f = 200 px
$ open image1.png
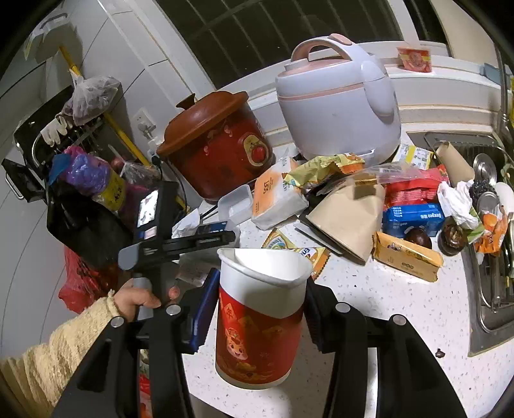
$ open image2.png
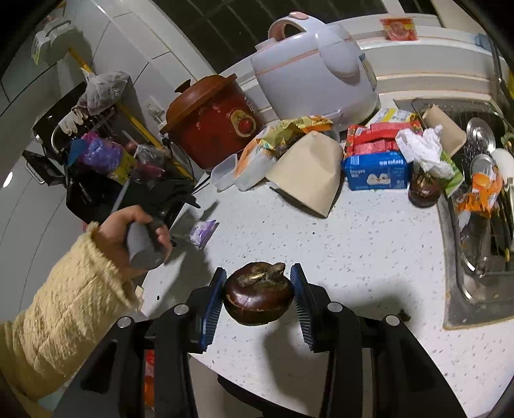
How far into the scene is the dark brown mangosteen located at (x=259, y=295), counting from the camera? 9.2 cm.
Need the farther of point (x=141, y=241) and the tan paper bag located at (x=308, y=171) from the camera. The tan paper bag located at (x=308, y=171).
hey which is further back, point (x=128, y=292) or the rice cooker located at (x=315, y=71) The rice cooker located at (x=315, y=71).
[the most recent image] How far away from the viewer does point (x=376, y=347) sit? 5.6 cm.
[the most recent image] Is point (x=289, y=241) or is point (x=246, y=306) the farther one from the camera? Point (x=289, y=241).
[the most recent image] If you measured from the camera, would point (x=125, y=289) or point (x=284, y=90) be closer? Point (x=125, y=289).
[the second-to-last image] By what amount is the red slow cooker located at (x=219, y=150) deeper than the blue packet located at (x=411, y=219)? 16.3 cm.
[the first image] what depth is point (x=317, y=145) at 27.5 cm.
